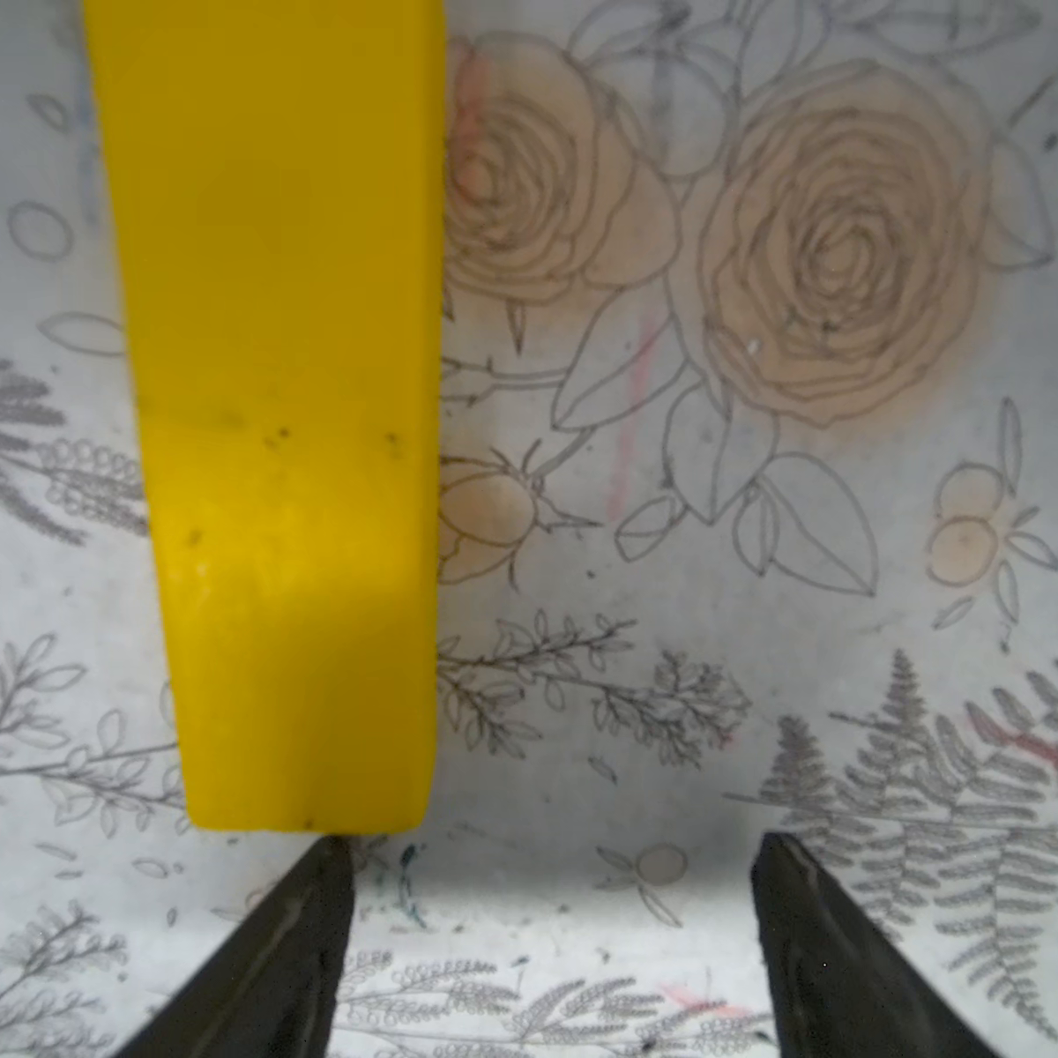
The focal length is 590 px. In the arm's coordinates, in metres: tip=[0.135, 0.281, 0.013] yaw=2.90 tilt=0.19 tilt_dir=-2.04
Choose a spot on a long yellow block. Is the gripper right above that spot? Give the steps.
Long yellow block: at (272, 119)
Spot straight below the gripper: (558, 848)
Offset right in the picture ≈ -0.027 m
Offset up in the picture ≈ 0.093 m
Picture right, in the arm's axes = (cos(yaw), sin(yaw)) = (cos(2.90), sin(2.90)) = (-0.971, 0.239)
Picture up, in the arm's axes = (-sin(yaw), cos(yaw)) = (-0.239, -0.971)
Move = offset right * picture right + offset up * picture up = -0.027 * (-0.971, 0.239) + 0.093 * (-0.239, -0.971) = (0.004, -0.097) m
Goal = tip + move = (0.135, 0.281) + (0.004, -0.097) = (0.139, 0.184) m
Length of the move = sqrt(0.004^2 + (-0.097)^2) = 0.097 m
Lined up (within 0.02 m)? 0.097 >= 0.02, so no
